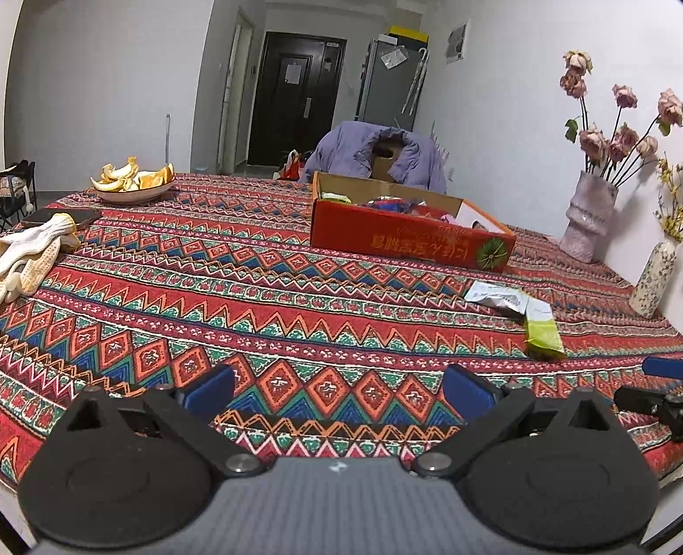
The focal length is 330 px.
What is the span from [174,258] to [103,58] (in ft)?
10.670

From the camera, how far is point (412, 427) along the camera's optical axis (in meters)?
0.216

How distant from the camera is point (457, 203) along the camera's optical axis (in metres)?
0.673

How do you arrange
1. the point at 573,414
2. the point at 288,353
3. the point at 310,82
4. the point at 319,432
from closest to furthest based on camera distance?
the point at 573,414, the point at 319,432, the point at 288,353, the point at 310,82

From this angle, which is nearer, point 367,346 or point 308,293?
point 367,346

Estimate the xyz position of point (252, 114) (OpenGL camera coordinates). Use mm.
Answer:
(-1310, 2427, -4343)

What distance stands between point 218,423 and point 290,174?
165.6cm

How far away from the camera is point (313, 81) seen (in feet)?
13.725

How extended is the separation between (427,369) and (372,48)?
3.231m

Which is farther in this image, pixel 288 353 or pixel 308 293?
pixel 308 293

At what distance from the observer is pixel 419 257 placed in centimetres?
48.2

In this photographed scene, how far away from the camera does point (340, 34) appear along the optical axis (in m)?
3.811

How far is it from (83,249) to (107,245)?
39 mm

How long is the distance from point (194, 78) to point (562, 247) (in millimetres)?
2845

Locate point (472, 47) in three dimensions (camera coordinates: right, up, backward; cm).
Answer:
(87.6, 155.1, -167.9)

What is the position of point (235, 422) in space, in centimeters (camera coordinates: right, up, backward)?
(-7.0, -9.6, -19.4)

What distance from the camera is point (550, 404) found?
0.080m

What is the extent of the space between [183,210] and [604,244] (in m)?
1.093

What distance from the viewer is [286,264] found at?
0.404 meters

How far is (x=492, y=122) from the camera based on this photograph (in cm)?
150.5

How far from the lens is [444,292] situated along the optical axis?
16.35 inches

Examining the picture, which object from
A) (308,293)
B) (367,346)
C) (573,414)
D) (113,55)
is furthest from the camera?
(113,55)

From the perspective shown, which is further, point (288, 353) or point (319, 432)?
point (288, 353)
